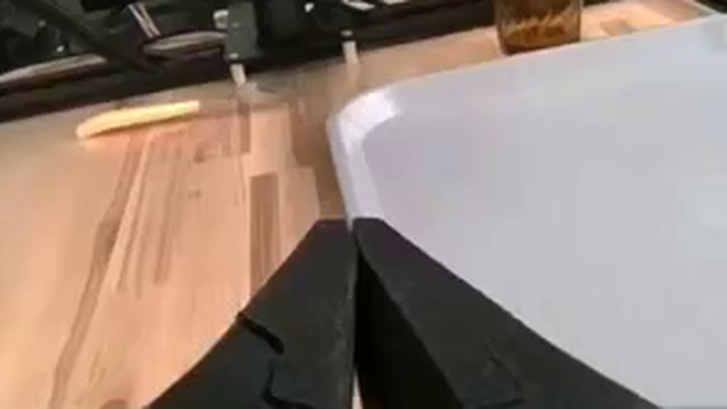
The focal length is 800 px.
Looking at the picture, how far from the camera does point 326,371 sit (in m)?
0.066

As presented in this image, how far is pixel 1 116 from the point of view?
0.730 meters

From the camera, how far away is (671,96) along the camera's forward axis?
56.0 cm

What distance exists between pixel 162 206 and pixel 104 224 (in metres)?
0.041

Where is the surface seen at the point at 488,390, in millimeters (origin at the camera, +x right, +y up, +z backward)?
(9, -14, -65)

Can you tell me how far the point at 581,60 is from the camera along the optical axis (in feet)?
1.970

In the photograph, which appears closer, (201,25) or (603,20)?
(603,20)

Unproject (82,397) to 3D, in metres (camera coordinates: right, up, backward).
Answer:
(-0.134, -0.091, -0.374)

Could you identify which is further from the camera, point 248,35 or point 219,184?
point 248,35

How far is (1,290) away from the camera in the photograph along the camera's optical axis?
1.528 ft

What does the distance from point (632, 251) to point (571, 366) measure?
36.4 cm

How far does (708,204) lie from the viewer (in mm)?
443

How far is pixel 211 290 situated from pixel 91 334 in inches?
2.66

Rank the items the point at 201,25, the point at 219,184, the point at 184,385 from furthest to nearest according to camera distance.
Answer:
the point at 201,25, the point at 219,184, the point at 184,385

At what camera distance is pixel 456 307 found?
0.263 feet

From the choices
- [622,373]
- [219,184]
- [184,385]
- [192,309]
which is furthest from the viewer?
[219,184]

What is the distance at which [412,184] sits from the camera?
50.4cm

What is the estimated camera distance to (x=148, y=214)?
0.527 meters

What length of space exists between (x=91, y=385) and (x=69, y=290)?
9.4cm

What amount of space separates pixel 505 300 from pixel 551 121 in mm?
200

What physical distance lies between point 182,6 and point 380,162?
0.624 meters

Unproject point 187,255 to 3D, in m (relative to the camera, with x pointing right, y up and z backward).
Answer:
(-0.107, -0.030, -0.473)

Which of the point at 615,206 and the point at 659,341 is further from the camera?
the point at 615,206
